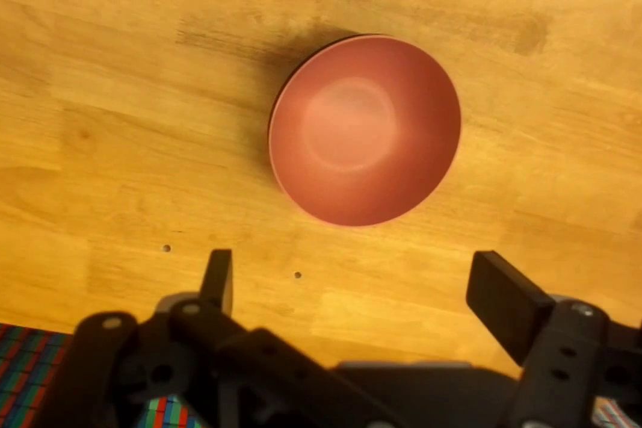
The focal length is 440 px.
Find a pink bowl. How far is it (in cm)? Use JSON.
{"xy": [366, 125], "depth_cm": 45.7}
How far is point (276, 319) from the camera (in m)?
0.57
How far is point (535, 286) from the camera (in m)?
0.13
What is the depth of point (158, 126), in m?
0.45
